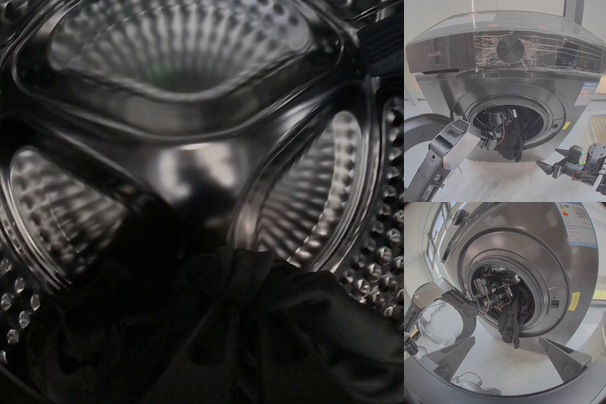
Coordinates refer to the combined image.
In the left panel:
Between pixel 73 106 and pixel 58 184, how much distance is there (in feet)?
0.25

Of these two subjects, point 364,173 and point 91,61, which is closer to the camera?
point 91,61

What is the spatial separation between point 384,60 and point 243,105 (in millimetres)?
156

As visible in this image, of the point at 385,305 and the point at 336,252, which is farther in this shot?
the point at 336,252

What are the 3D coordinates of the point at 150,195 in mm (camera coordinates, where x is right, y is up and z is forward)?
(-46, 5, 183)

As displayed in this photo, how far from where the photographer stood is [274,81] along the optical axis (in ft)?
0.54

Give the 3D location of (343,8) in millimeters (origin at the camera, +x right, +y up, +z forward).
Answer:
(149, 220, 128)

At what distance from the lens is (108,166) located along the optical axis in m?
0.18

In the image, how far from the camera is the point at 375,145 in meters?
0.21

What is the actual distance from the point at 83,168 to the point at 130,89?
8.4 cm

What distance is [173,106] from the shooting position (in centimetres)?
16.5

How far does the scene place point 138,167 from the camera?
177mm

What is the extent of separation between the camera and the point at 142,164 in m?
0.18

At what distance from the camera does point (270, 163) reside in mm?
179

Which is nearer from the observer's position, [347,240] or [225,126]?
[225,126]

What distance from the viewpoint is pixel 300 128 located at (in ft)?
0.58

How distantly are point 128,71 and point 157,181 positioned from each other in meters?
0.11
